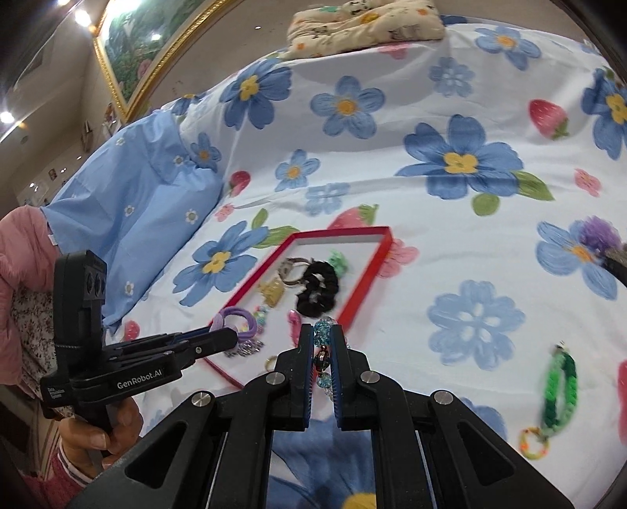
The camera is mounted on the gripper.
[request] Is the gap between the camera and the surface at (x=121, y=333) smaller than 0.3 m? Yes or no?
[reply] no
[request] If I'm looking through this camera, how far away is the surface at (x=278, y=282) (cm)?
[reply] 37.5 cm from the camera.
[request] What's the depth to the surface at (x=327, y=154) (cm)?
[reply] Looks like 57.8 cm.
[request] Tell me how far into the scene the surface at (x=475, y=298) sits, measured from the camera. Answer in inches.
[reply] I'd estimate 8.9 in.
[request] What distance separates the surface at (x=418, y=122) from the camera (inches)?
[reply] 17.6 in or so.
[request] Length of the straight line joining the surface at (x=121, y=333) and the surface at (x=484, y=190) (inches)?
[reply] Roughly 35.9 in in a straight line.
